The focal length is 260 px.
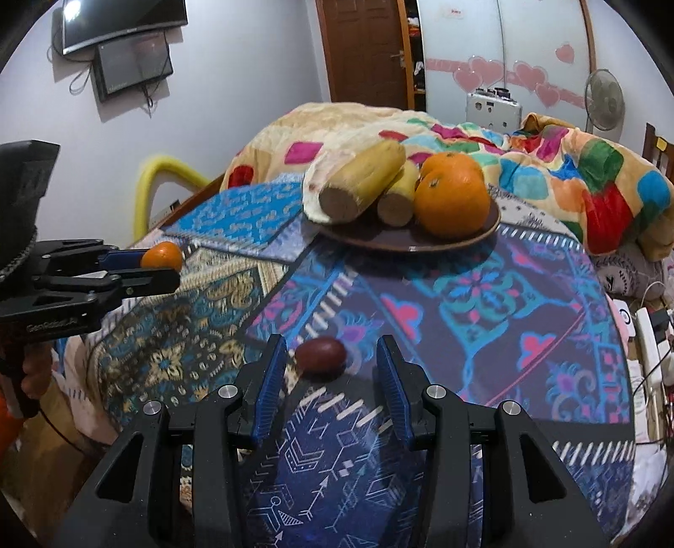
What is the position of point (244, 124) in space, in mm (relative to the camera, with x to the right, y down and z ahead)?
(-581, -1061, 1488)

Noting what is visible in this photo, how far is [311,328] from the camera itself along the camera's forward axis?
0.157 metres

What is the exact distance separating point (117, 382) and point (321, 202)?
203 millimetres

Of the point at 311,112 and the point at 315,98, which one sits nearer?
the point at 311,112

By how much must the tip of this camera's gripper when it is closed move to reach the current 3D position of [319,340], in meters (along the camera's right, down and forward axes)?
(-0.006, -0.006, 0.001)

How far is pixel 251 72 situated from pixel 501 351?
2.063 m

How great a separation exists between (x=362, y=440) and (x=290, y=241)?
18.1 centimetres

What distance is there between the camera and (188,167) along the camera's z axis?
1.186 m

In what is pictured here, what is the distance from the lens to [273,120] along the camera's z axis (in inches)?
68.86

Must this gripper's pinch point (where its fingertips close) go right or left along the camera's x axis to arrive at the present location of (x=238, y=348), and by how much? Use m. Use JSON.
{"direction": "left", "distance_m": 0.057}

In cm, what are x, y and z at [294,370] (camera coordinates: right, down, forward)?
(-1.9, 4.9, 13.6)

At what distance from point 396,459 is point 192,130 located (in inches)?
62.60

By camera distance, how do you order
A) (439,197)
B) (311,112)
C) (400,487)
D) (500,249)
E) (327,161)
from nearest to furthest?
(400,487) < (439,197) < (500,249) < (327,161) < (311,112)

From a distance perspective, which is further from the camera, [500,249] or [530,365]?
[500,249]

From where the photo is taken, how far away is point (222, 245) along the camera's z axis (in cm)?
25.1

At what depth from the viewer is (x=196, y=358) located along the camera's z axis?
0.482 feet

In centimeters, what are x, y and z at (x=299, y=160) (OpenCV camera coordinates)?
(-7.0, -27.9, 56.4)

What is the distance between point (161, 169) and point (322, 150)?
0.976m

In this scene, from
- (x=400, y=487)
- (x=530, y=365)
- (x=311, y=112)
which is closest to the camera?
(x=400, y=487)

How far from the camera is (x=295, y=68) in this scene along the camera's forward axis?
5.833 feet

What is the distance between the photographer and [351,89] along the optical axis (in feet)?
7.061

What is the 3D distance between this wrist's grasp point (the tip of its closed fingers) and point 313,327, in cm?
3.2

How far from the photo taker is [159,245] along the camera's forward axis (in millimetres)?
157

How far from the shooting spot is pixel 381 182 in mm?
194

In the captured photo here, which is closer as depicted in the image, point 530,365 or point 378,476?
point 378,476

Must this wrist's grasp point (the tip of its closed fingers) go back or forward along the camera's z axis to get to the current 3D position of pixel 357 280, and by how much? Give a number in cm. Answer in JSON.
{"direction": "forward", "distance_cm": 5.6}

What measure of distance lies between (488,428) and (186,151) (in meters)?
1.554
